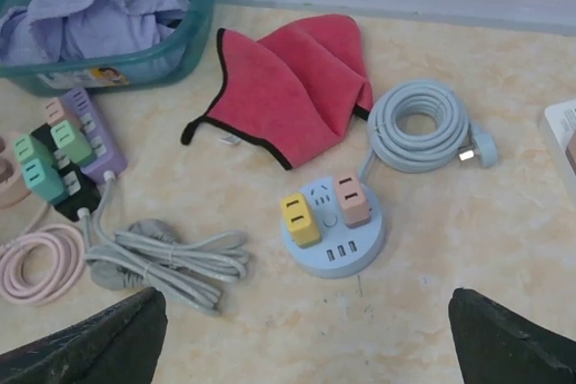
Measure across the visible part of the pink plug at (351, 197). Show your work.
Physical size ~ 5.0 cm
Endpoints: (344, 178), (361, 224)
Size in pixels = sqrt((361 - 344)**2 + (224 - 178)**2) = 49 px
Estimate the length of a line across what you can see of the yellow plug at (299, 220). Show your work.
Physical size ~ 5.3 cm
Endpoints: (289, 196), (310, 245)
Size in pixels = sqrt((310 - 289)**2 + (245 - 196)**2) = 53 px
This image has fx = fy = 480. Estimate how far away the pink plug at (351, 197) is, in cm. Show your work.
Distance from the camera = focal length * physical size / size in pixels = 480 * 5.0 / 49 = 49.0 cm
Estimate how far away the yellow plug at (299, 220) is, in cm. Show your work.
Distance from the camera = focal length * physical size / size in pixels = 480 * 5.3 / 53 = 48.0 cm
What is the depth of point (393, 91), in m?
0.540
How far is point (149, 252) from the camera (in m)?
0.534
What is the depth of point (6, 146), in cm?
65.6
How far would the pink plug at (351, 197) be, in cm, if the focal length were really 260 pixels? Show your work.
Distance from the camera = focal length * physical size / size in pixels = 260 * 5.0 / 49 = 26.5 cm
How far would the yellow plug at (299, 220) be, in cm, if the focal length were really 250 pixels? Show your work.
Distance from the camera = focal length * physical size / size in pixels = 250 * 5.3 / 53 = 25.0 cm
